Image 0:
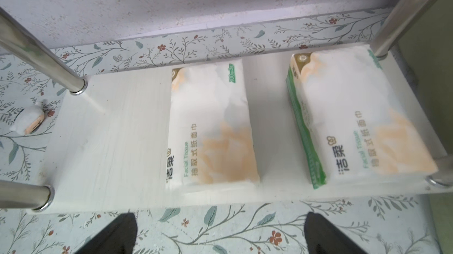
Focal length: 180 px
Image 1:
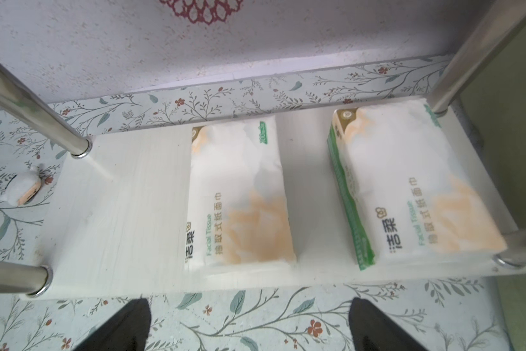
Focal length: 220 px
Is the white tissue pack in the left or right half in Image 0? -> right
